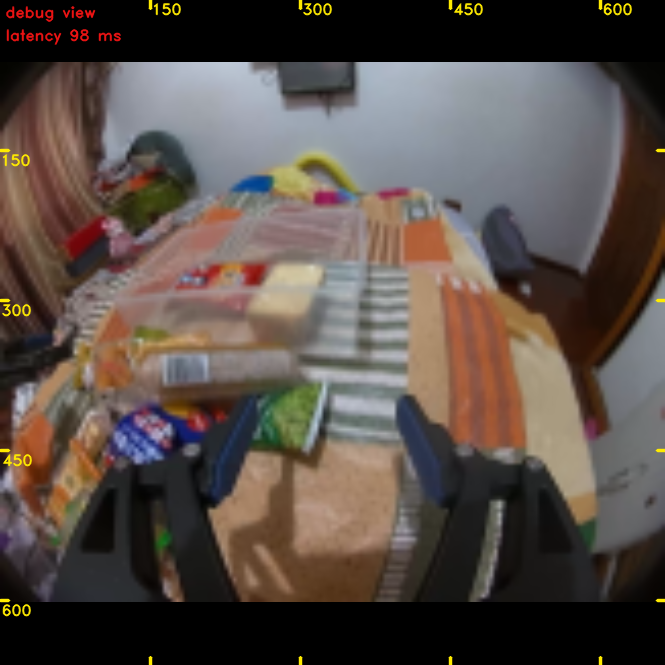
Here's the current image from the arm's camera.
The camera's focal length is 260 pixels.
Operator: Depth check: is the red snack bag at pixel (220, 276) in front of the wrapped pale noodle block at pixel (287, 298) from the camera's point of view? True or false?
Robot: False.
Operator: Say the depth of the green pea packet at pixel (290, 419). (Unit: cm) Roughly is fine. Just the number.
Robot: 16
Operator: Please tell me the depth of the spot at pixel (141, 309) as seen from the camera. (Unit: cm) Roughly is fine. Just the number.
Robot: 20
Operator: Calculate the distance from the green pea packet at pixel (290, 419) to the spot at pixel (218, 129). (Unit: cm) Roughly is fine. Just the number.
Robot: 177
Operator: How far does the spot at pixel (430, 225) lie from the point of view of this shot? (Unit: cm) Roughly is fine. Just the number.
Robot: 52
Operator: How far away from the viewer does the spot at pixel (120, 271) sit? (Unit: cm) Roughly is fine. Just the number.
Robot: 75
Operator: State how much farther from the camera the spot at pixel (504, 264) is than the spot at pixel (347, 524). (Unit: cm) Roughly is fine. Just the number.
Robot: 98
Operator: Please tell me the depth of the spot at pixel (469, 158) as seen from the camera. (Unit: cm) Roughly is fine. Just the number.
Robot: 101
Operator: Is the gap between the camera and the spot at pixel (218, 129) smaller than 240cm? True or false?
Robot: True.
